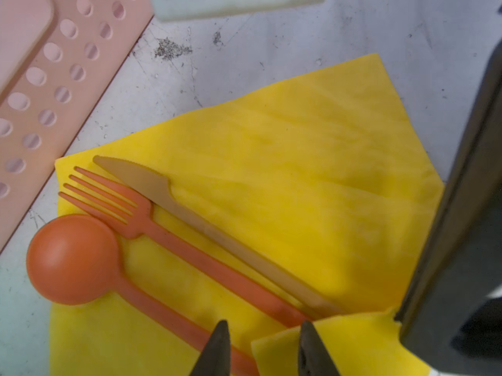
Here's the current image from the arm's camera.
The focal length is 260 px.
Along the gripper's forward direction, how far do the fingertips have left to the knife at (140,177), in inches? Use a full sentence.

The fingertips would draw level with the knife at (140,177) after a forward move of 2.9 in.

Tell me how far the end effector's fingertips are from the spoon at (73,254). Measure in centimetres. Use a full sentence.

Distance from the claw tips to the spoon at (73,254) is estimated at 9.9 cm.

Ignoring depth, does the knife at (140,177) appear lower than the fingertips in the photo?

No.

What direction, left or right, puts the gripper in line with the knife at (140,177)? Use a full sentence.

In this image, the knife at (140,177) sits on the gripper's left.

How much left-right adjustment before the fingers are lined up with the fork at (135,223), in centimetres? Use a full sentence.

Centering the tool tip on the fork at (135,223) calls for a sideways translation of 6.8 cm to the left.

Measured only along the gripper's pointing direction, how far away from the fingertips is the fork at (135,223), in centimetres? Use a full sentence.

The forward offset of the fork at (135,223) from the gripper's fingertips along the gripper's axis is 5.5 cm.

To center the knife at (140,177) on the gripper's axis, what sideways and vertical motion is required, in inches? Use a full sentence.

Aligning the claw with the knife at (140,177) in the tool frame takes 2.7 in to the left and 1.1 in up.

